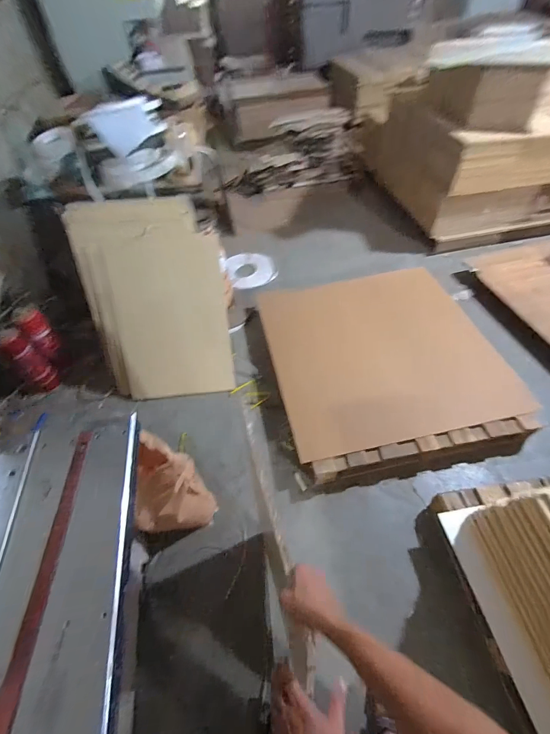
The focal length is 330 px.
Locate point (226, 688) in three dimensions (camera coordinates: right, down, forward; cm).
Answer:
(-15.9, 105.9, 109.2)

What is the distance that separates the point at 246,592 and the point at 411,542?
66.7 cm

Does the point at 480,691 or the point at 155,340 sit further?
the point at 155,340

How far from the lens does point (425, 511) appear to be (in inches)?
53.23

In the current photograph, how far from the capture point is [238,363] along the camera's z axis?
1.862 m

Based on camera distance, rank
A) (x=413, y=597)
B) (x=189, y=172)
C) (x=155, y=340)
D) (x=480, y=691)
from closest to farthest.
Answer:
(x=480, y=691) < (x=413, y=597) < (x=189, y=172) < (x=155, y=340)

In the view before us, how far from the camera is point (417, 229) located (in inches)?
97.90

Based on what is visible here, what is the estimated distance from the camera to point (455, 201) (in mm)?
2173

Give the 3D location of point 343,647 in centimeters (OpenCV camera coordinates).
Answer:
(8.4, 34.2, 40.5)

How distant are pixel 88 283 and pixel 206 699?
171.4cm

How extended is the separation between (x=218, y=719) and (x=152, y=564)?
508 mm

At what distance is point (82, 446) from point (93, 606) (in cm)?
31.9

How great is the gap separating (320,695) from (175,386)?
4.941ft

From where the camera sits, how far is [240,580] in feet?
4.166

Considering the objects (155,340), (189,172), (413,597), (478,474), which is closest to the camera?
(413,597)

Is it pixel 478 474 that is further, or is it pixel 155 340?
pixel 155 340

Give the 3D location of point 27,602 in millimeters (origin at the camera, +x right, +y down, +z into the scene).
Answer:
(-426, 404, 571)

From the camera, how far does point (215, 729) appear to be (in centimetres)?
102.8

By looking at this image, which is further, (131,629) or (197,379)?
(197,379)

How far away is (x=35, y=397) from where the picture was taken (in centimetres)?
174.4

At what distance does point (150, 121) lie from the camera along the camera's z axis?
4.819 feet

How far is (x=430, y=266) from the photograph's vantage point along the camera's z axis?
95.12 inches

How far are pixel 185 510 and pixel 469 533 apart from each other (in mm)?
1055
